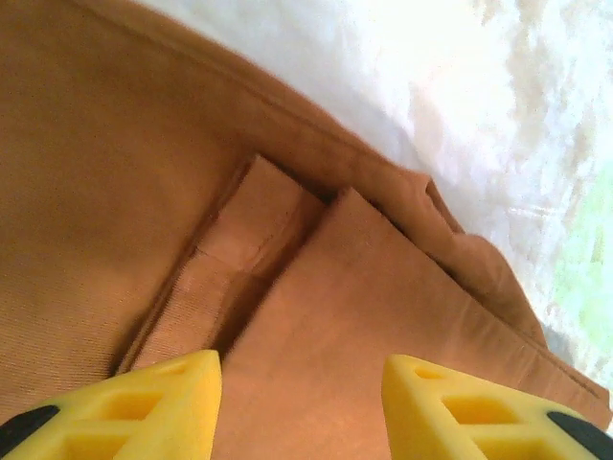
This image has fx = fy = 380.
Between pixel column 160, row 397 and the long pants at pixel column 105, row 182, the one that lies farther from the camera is the long pants at pixel column 105, row 182.
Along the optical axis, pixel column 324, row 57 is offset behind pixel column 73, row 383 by 3.2 centimetres.
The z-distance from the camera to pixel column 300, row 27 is 14.3 centimetres.
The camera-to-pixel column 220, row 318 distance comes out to 13.7 centimetres.
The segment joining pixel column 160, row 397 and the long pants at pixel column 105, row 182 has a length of 7.1 centimetres.
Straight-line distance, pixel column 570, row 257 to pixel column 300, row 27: 31.2 centimetres.
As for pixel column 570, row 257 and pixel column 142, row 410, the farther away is pixel column 570, row 257.
